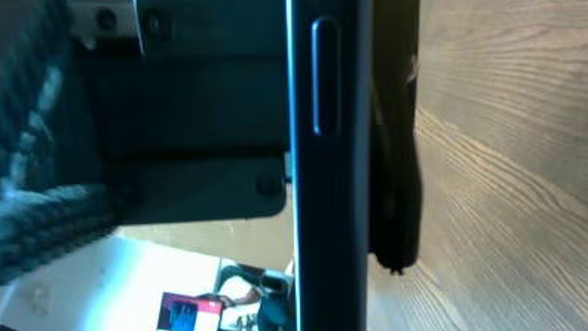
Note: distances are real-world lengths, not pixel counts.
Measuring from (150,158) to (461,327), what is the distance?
1.333 ft

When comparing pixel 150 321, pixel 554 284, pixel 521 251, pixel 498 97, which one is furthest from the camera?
pixel 150 321

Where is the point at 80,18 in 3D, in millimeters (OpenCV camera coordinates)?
(-53, -37, 131)

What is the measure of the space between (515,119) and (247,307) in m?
3.35

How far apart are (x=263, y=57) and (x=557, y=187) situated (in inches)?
12.30

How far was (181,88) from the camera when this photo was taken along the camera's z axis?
139mm

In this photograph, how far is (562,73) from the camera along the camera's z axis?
1.270 ft

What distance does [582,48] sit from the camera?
366mm

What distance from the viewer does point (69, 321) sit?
353.4 centimetres

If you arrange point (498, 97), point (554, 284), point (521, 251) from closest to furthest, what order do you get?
point (554, 284), point (521, 251), point (498, 97)

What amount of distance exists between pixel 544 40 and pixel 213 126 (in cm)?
39.3

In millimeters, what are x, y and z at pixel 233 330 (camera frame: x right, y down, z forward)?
(-396, 1105, 3210)

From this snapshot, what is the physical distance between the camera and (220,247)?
3.056ft

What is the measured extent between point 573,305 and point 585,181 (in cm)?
8.9

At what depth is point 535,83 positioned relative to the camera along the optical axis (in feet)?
1.39

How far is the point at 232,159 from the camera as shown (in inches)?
5.64

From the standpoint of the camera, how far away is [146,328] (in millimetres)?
3502

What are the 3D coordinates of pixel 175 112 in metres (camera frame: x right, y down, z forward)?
(-0.033, -0.015, 0.141)

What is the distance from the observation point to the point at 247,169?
143 millimetres

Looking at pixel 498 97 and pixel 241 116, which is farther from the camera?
pixel 498 97

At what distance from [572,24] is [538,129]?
9.1 centimetres

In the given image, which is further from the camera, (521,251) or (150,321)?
(150,321)
